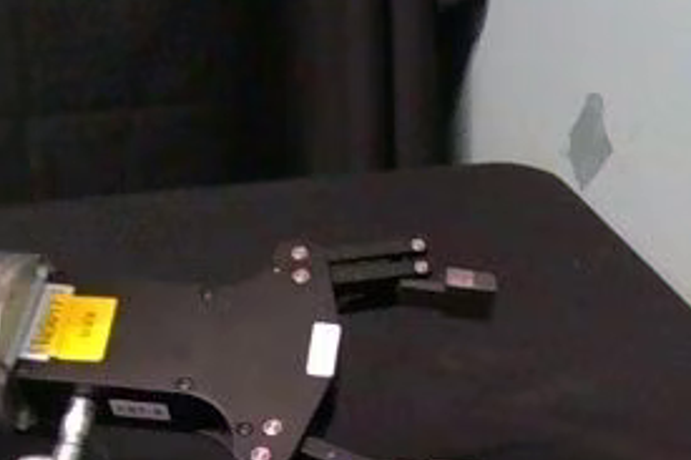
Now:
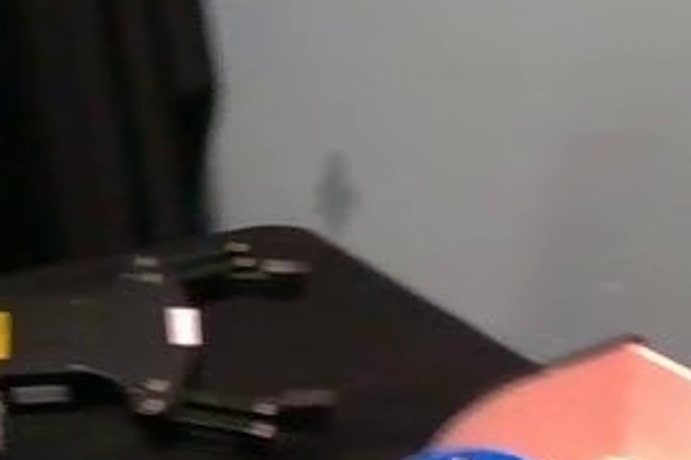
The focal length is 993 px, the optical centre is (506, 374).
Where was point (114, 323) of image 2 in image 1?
[239, 333]
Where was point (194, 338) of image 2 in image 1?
[330, 367]
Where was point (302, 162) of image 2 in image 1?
[558, 98]
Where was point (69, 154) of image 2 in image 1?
[320, 58]
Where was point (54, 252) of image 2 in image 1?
[294, 159]
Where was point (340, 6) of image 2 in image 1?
out of view
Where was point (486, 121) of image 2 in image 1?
out of view
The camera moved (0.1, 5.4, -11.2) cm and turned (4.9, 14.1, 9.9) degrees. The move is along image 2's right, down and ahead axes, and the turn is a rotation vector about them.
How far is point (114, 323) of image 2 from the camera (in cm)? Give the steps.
Match in image 1: (239, 333)
Lens distortion: small
With the camera's turn undone = (239, 333) rotated by (-4.9, -14.1, -9.9) degrees = (-43, 492)
Parallax in y = 492 - 323 = 169 px
Pixels from centre = 492 - 374 = 118 px
Depth = (focal length · move down - pixels from centre · move ahead) / parallax = (993 · 5.4 - 118 · (-11.2)) / 169 = (5362.2 - (-1321.6)) / 169 = 6683.8 / 169 = 39.5 cm
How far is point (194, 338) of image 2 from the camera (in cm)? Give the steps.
Match in image 1: (330, 367)
Lens distortion: small
With the camera's turn undone = (330, 367) rotated by (-4.9, -14.1, -9.9) degrees = (70, 510)
Parallax in y = 510 - 338 = 172 px
Pixels from centre = 510 - 374 = 136 px
Depth = (focal length · move down - pixels from centre · move ahead) / parallax = (993 · 5.4 - 136 · (-11.2)) / 172 = (5362.2 - (-1523.2)) / 172 = 6885.4 / 172 = 40.0 cm
